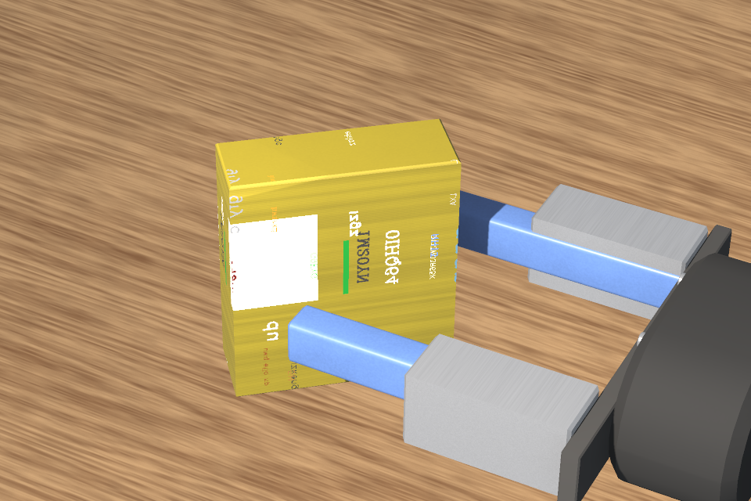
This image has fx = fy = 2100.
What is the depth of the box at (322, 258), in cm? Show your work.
Real size ≈ 7.8 cm
Opposite edges: (220, 270), (457, 244)
Size in pixels = √((457 − 220)² + (270 − 244)²) = 238 px
Depth = focal length × real size ÷ size in pixels = 2100 × 7.8 ÷ 238 = 68.8 cm
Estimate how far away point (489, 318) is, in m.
2.075
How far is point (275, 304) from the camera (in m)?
0.682
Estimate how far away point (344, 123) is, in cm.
223.2
